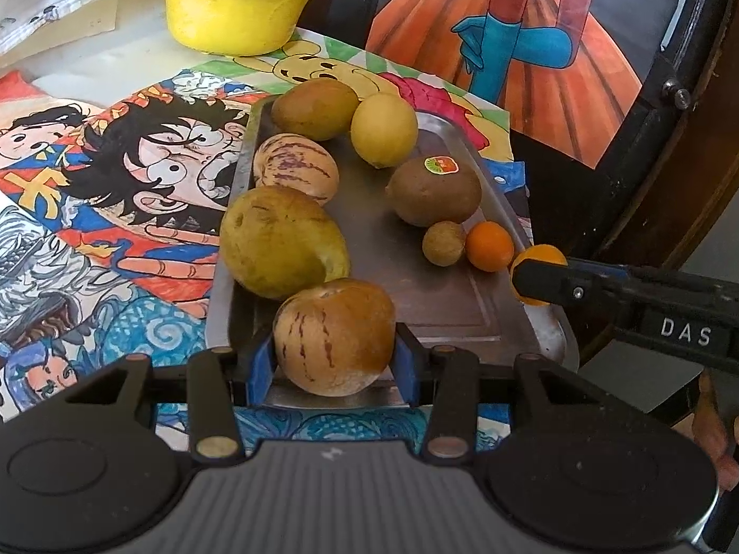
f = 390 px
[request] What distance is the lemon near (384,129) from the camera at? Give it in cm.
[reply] Maybe 28.8 cm.
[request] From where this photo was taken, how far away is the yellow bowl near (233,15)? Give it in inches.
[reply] It's 15.0 in away.
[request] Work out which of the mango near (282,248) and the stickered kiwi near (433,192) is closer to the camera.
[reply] The mango is closer to the camera.
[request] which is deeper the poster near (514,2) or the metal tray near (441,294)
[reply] The poster is further.
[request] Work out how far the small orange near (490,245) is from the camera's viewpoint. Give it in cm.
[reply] That's 23.5 cm.
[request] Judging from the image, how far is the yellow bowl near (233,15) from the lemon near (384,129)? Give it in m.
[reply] Best guess: 0.243 m.
